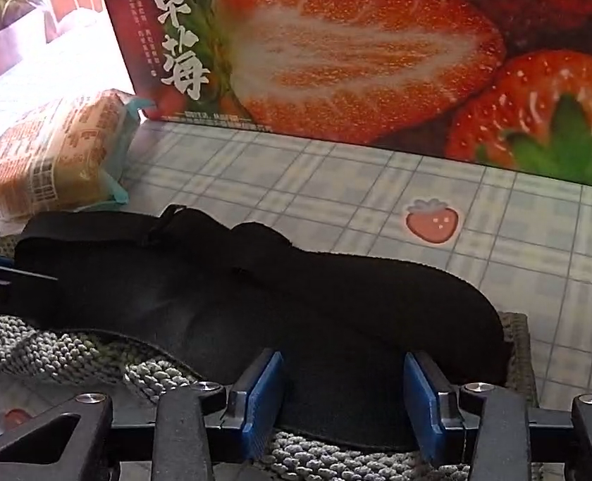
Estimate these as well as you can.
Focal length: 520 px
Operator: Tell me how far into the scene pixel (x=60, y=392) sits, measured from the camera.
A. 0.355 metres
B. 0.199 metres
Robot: B
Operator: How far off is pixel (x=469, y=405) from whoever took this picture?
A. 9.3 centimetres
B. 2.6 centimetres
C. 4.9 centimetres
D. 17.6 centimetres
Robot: A
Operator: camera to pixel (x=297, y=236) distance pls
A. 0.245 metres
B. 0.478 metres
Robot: A
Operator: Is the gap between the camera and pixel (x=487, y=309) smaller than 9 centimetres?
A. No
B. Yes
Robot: A
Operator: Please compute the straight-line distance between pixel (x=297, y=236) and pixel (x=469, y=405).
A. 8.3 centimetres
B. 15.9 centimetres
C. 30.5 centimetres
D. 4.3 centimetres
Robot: B
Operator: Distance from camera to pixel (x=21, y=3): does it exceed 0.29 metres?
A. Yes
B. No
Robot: A
